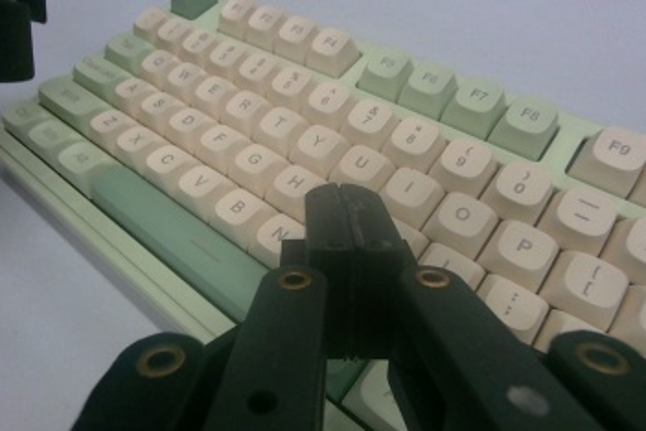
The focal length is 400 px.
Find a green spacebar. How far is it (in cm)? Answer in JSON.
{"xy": [214, 266], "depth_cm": 12.3}
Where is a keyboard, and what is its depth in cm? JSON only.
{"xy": [234, 105], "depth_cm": 16.1}
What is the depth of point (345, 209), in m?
0.10
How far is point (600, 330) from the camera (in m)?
0.10
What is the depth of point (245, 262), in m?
0.12
